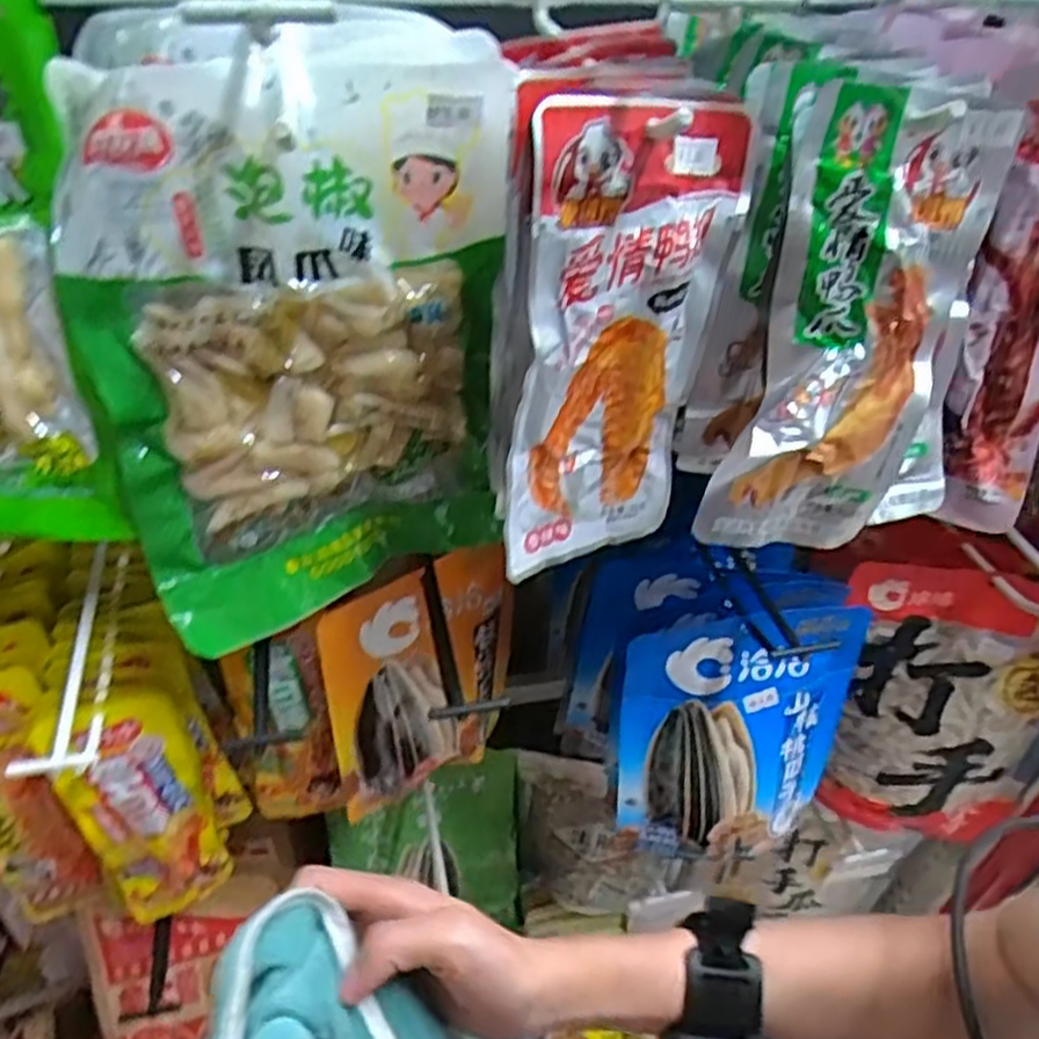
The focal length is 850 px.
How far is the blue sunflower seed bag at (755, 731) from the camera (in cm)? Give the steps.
Edges: (610, 731), (836, 731)
True size: about 14.6 cm
Size in pixels = 836 - 610 = 226 px
Depth = focal length * true size / size in pixels = 850 * 14.6 / 226 = 54.9 cm
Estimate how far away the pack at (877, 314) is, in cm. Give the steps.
Edges: (922, 86), (791, 545)
True size: about 19.5 cm
Size in pixels = sqrt((922 - 791)^2 + (545 - 86)^2) = 477 px
Depth = focal length * true size / size in pixels = 850 * 19.5 / 477 = 34.7 cm
